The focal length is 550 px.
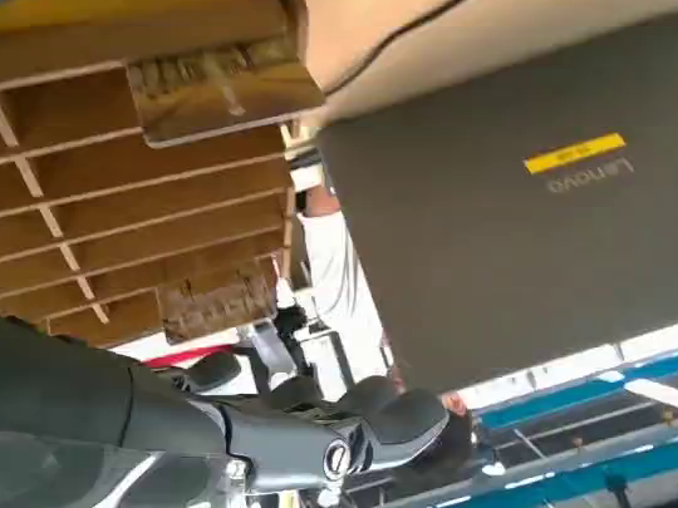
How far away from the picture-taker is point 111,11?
6.78 inches

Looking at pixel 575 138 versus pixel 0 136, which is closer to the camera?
pixel 0 136

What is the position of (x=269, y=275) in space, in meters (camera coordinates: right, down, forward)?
(-0.039, 0.012, 0.300)

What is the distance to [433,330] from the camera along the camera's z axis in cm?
37.5

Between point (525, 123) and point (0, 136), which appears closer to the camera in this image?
point (0, 136)

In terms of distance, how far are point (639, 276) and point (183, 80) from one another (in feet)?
1.070

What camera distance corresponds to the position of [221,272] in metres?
0.290

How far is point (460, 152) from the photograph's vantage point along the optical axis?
1.457 feet

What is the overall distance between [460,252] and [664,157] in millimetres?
167

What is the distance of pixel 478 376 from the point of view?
0.355m

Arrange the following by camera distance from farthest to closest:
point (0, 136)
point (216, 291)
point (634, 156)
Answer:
point (634, 156) > point (216, 291) > point (0, 136)

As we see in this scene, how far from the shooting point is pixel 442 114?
466 millimetres

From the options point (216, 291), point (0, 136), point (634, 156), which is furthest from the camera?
point (634, 156)

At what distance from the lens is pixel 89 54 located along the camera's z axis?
0.168m

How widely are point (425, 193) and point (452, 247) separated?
0.053 m

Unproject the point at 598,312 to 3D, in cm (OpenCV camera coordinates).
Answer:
(16.7, 3.8, 36.3)

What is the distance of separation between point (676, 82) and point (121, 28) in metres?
0.438

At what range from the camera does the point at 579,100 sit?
1.478 feet

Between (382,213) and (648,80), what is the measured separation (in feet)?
0.792

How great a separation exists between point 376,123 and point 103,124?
12.23 inches

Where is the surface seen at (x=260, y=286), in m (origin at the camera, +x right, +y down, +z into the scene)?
(-0.043, 0.018, 0.296)

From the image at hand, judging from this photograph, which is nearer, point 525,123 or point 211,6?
point 211,6

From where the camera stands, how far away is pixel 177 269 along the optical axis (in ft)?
0.930
